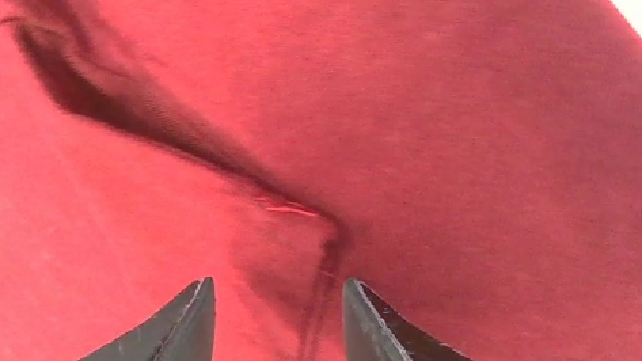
### With 69mm more along my pointing direction, would I still be short of the cloth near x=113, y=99?
[1] No
[2] Yes
1

### Right or left: which way to slide the gripper toward the cloth?
[1] right
[2] left
2

